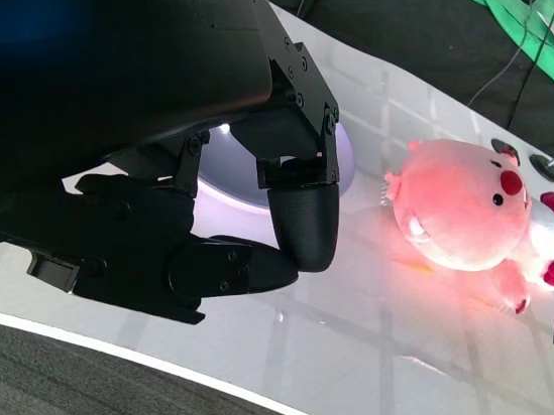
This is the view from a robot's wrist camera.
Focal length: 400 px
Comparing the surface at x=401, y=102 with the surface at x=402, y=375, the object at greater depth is the surface at x=401, y=102.
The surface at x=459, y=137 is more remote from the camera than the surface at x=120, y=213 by 19.5 inches.
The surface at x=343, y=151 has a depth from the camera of 14.8 inches.
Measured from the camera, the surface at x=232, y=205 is 12.0 inches away.
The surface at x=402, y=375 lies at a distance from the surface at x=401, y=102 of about 15.5 inches.
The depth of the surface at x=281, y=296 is 11.2 inches.
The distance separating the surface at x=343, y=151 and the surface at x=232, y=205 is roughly 5.2 inches.
